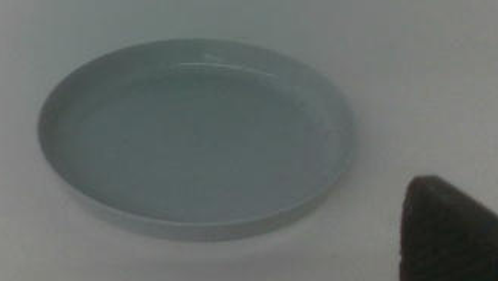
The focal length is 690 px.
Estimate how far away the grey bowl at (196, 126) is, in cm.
39.9
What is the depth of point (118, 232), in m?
0.352
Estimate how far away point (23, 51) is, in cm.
51.9
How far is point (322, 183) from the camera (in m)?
0.375
